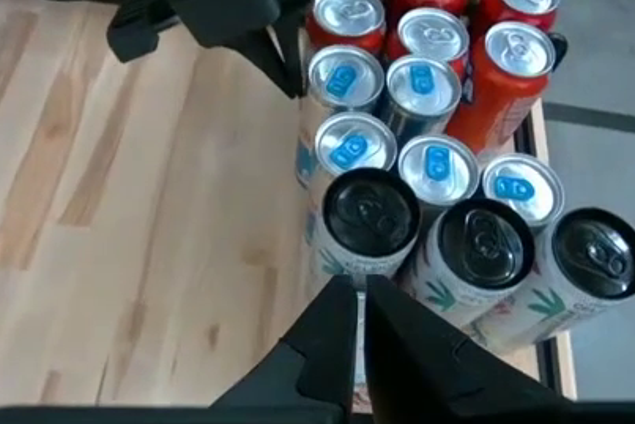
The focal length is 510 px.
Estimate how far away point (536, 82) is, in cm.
38.0
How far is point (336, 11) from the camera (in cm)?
38.9
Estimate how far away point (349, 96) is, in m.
0.341
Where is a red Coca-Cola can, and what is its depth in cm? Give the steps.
Position in the image: (432, 35)
Edge pixels: (392, 30), (469, 49)
Span in pixels = √((469 - 392)² + (49 - 30)²) = 79 px
Real span ≈ 5.9 cm
Depth = focal length × real span / span in pixels = 510 × 5.9 / 79 = 38.1 cm
